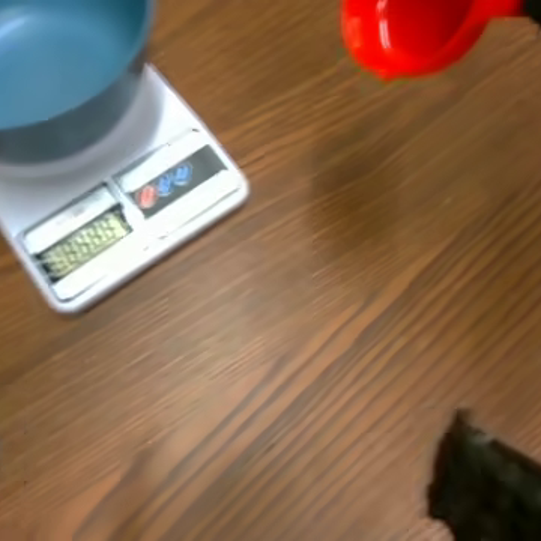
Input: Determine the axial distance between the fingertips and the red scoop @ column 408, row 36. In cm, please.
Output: 17.6
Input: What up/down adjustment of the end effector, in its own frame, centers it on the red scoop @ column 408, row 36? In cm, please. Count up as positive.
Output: 7.1
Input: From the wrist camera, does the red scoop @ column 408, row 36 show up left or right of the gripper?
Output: right
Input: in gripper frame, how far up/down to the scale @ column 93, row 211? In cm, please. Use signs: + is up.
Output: -3.3
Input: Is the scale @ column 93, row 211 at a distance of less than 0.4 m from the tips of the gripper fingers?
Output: Yes
